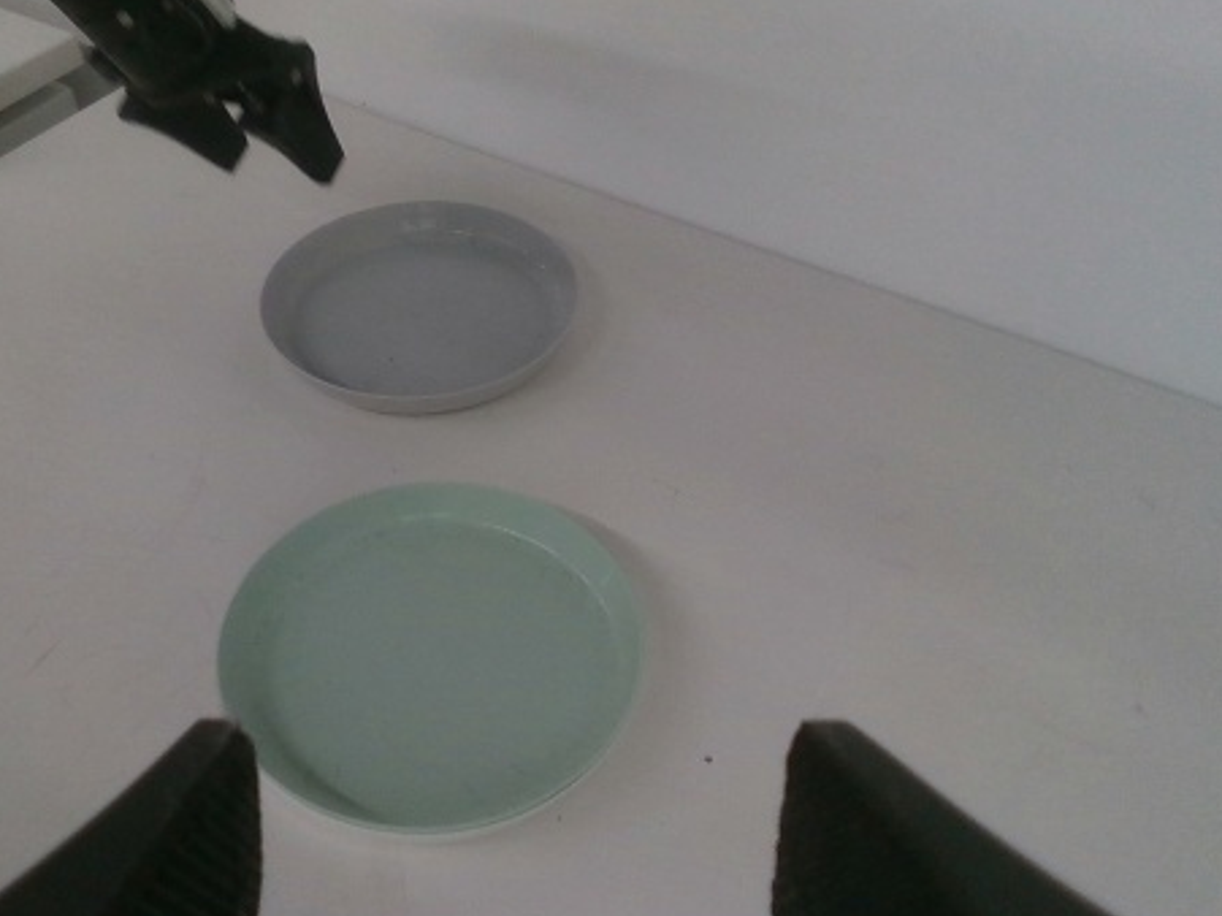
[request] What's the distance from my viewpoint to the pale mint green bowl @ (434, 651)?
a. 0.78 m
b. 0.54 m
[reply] b. 0.54 m
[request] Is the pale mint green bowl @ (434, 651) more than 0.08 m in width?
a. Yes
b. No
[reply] a. Yes
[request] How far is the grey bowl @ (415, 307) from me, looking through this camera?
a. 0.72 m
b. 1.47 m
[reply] a. 0.72 m
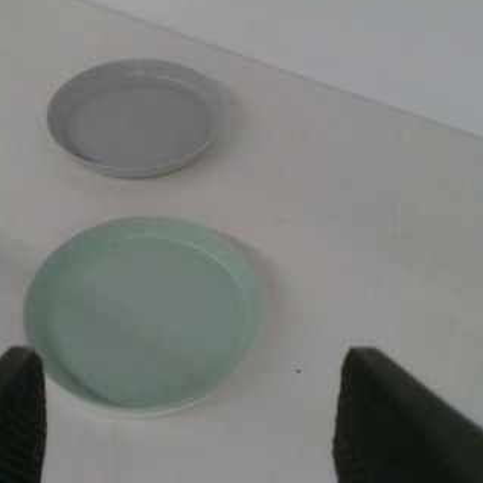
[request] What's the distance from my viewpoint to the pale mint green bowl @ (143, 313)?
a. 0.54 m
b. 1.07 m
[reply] a. 0.54 m
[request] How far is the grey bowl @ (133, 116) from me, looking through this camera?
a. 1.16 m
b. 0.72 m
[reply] b. 0.72 m
